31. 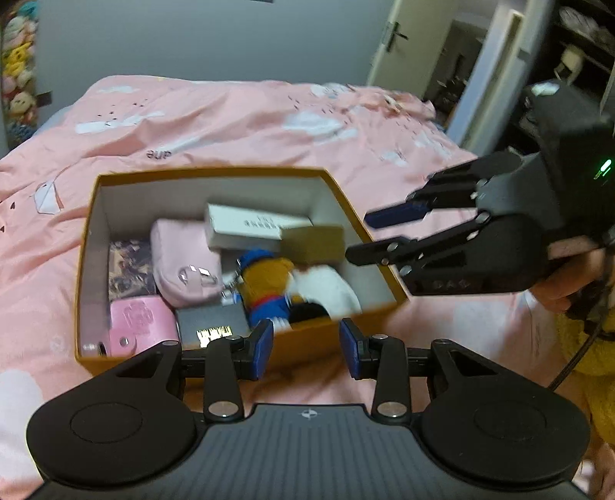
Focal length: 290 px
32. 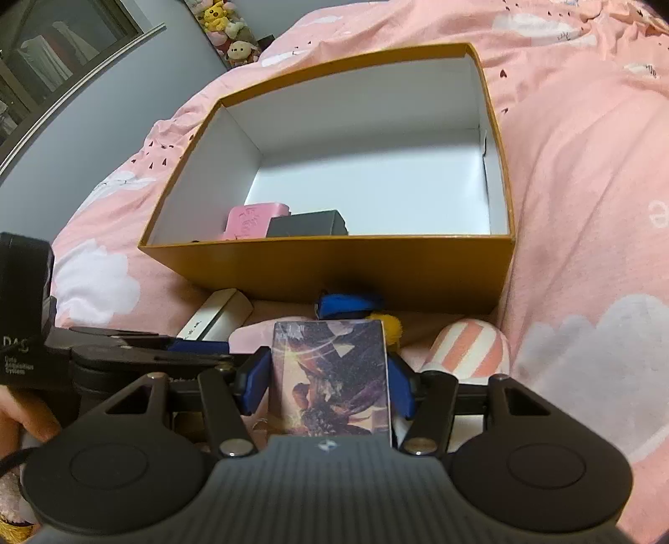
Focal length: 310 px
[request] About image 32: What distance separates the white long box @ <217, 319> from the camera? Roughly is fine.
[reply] That's 275 millimeters.
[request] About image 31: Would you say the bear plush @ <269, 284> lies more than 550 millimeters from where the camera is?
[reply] no
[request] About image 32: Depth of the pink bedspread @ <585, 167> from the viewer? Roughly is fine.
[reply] Approximately 140 millimeters.
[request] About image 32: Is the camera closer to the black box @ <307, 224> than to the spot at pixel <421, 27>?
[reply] yes
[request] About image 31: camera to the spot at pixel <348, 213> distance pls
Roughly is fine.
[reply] Around 347 millimeters.
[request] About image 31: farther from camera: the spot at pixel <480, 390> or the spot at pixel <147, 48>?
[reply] The spot at pixel <147, 48>, it's more distant.
